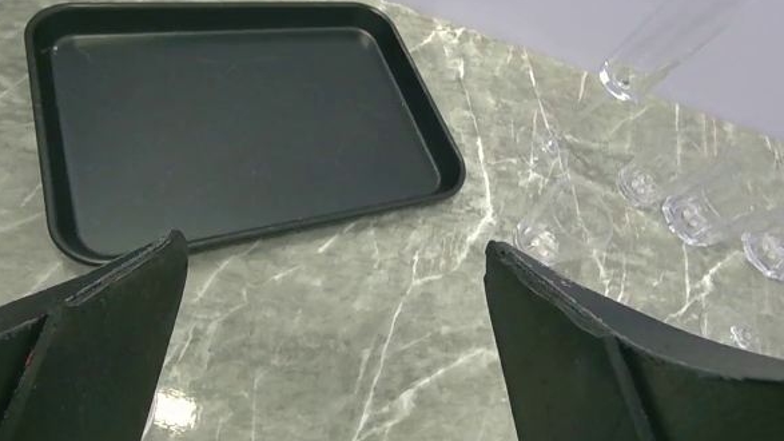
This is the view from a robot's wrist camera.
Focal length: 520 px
Comparing the tall straight flute and the tray seen at (221, 123), the object at the greater distance from the gripper's fingertips is the tall straight flute.
The side of the image the tray seen at (221, 123) must move toward to reach the short faceted tumbler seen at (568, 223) is the right.
In image terms, the vertical direction the tray seen at (221, 123) must move to reach the short faceted tumbler is down.
